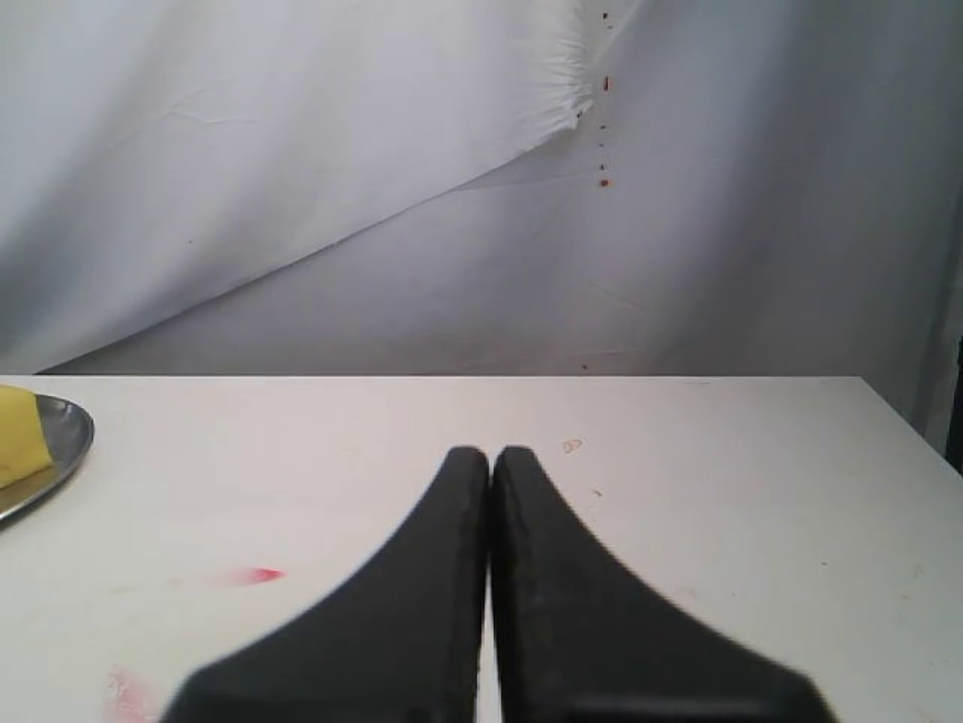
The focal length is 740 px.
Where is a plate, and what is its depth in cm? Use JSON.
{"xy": [68, 425], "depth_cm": 61.7}
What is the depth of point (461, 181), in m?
0.843
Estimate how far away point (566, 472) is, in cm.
55.3
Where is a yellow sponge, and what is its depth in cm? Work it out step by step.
Pixel: (24, 455)
Edge pixels: (26, 390), (26, 476)
Apparent span = 476 − 390 = 86 px
True span ≈ 6.4 cm
Depth = focal length × true span / apparent span = 740 × 6.4 / 86 = 55.1 cm
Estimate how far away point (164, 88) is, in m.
0.811
